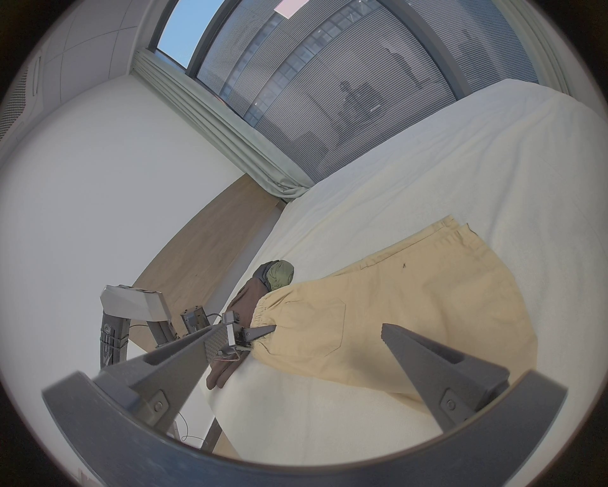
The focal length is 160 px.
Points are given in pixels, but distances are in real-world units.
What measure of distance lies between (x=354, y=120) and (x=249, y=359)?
4.681 feet

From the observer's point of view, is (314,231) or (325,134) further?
(325,134)

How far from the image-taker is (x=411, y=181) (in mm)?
412

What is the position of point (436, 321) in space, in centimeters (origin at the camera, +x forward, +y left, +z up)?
(17.2, -18.1, -10.4)

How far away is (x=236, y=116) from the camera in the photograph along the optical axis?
1029 millimetres

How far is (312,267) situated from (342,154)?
1.05 metres

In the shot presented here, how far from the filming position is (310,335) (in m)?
0.28

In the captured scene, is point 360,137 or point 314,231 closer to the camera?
point 314,231

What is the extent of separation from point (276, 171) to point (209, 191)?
55.1 cm

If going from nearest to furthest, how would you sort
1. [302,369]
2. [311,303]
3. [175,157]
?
[302,369], [311,303], [175,157]

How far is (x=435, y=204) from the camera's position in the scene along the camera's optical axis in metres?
0.30

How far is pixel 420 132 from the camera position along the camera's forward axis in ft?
1.92

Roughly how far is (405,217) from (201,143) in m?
1.61

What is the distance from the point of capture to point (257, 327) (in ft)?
1.07

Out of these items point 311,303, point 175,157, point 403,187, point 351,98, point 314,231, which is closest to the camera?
point 311,303

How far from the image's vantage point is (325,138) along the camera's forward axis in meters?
1.11

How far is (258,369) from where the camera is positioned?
0.35 m

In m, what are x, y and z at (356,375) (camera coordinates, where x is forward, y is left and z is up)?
(0.181, -0.073, -0.177)

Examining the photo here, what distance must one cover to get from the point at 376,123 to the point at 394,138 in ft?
0.86

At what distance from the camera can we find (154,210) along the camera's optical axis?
2.672 ft

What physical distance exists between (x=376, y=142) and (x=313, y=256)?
104.4 cm

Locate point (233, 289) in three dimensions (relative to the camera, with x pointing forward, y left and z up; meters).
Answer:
(0.976, 0.441, -0.286)

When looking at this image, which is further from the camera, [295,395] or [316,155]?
[316,155]
